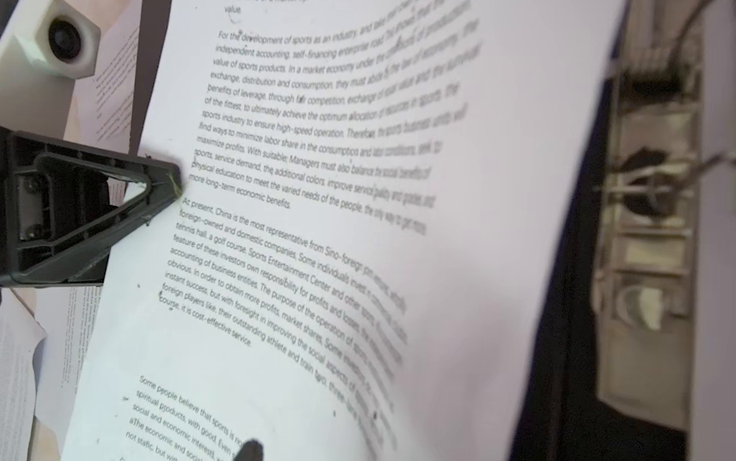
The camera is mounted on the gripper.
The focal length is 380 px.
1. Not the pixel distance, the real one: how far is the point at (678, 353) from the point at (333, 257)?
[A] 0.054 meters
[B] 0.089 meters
B
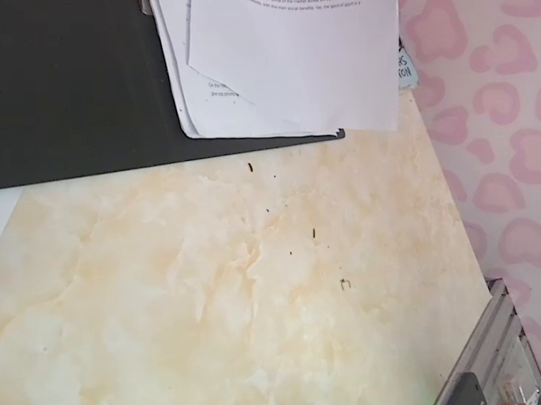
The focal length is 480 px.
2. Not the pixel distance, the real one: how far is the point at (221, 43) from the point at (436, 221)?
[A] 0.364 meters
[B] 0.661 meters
A
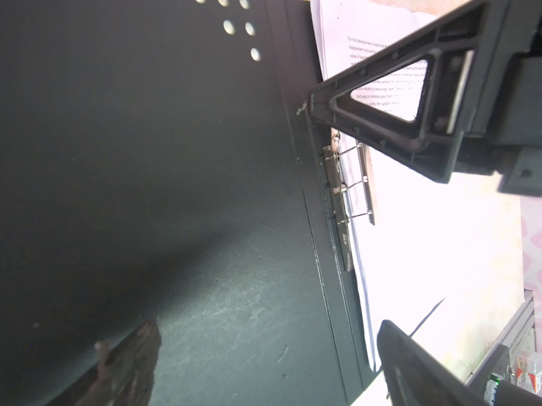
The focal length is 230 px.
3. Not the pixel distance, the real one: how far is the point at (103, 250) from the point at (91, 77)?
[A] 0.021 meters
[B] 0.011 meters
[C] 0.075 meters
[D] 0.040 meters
C
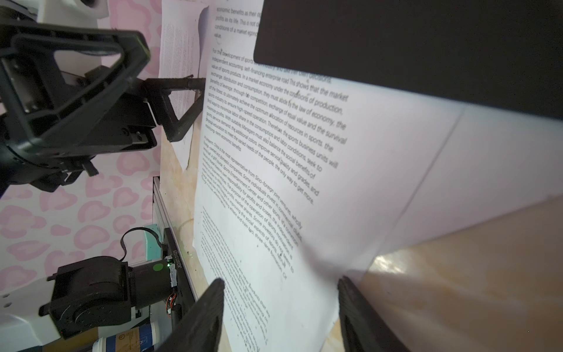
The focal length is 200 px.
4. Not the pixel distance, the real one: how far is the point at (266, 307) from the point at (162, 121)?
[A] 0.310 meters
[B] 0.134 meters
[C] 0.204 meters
C
